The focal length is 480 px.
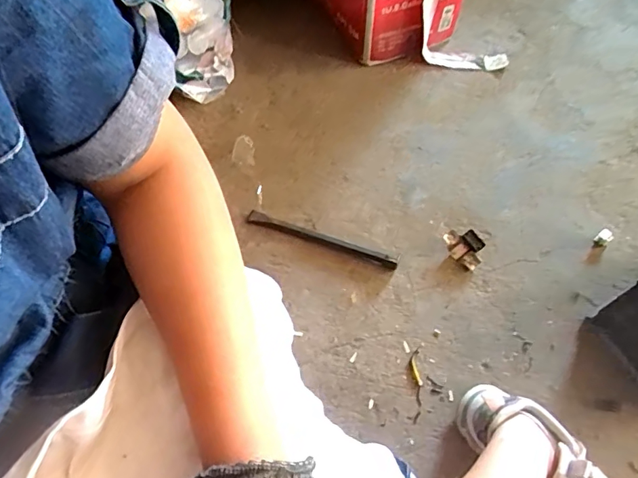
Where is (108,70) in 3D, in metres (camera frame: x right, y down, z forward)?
(-0.104, -0.083, 0.236)

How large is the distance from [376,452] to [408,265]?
1.376 feet

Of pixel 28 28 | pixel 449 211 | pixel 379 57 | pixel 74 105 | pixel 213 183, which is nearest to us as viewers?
pixel 28 28

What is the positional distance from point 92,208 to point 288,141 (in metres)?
0.610

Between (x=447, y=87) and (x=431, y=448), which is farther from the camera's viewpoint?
(x=447, y=87)

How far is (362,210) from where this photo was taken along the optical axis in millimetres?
852

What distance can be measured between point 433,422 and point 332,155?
500mm

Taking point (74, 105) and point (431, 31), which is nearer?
point (74, 105)

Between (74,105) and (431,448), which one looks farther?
(431,448)

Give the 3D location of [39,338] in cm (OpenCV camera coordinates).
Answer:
(-16.2, 5.7, 27.7)

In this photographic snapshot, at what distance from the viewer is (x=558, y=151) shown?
878mm

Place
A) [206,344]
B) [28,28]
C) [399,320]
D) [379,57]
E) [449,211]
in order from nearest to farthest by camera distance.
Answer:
[28,28] → [206,344] → [399,320] → [449,211] → [379,57]

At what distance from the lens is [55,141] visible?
241 mm

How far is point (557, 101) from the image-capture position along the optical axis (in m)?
0.931

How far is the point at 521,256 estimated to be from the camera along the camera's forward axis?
0.784m

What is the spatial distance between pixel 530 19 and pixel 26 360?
105.9 centimetres

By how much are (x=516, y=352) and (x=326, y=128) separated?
1.765 feet

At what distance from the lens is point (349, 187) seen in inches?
34.48

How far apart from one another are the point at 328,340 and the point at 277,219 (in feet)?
0.763

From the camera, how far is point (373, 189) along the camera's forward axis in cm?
87.0

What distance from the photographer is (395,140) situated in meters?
0.932

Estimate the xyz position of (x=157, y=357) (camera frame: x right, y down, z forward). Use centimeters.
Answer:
(-11.5, 8.4, 34.2)

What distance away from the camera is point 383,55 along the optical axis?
100.8 cm
